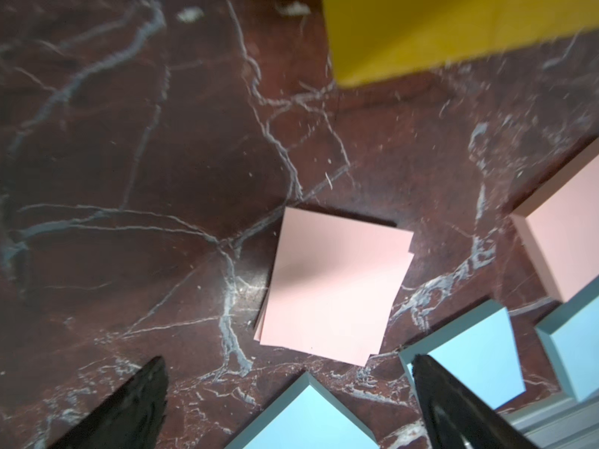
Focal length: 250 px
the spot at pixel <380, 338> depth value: 0.162 metres.
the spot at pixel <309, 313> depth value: 0.149 metres.
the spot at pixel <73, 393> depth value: 0.140 metres.
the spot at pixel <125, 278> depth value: 0.133 metres.
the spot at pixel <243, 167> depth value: 0.133 metres.
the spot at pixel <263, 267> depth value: 0.148 metres.
